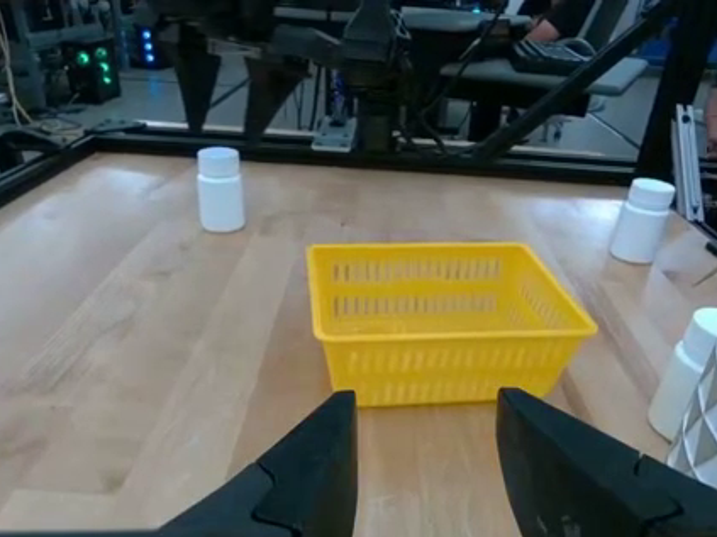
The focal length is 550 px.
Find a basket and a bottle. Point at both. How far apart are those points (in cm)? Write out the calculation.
Basket: at (453, 339), depth: about 28.9 cm
Bottle: at (219, 160), depth: about 48.5 cm
Difference in the image plane: about 23.2 cm
Depth difference = 48.5 - 28.9 = 19.6 cm
Straight-line distance = sqrt(difference in the image plane^2 + depth difference^2) = sqrt(23.2^2 + 19.6^2) = 30.4 cm
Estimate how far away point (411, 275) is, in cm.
37.6
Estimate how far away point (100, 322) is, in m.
0.377
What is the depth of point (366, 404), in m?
0.316
